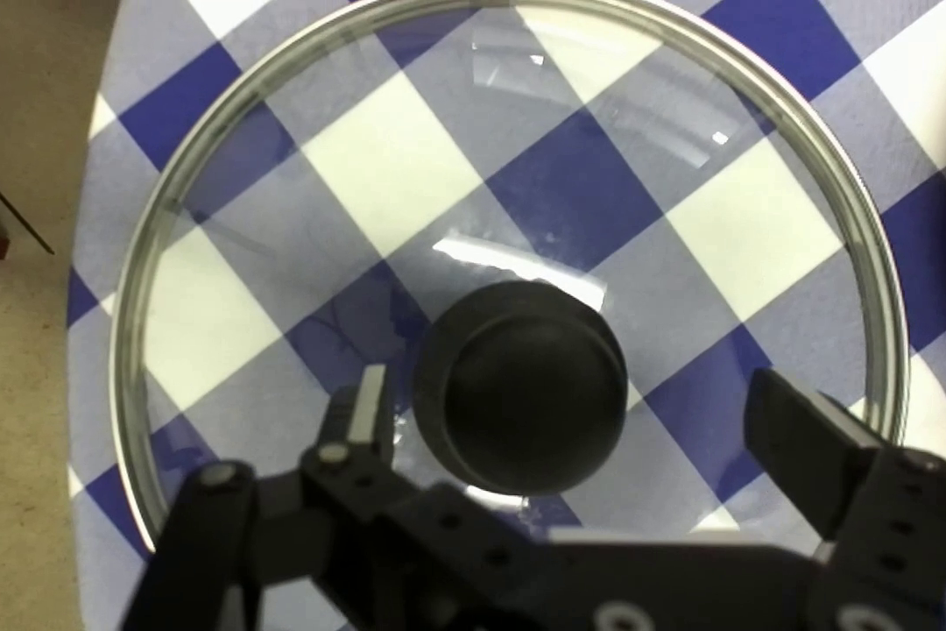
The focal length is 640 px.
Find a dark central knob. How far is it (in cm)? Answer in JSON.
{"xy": [521, 379], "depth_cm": 15.4}
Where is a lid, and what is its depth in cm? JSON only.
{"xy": [459, 147], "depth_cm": 20.7}
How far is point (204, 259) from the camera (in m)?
0.21
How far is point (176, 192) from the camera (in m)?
0.20
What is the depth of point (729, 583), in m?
0.09
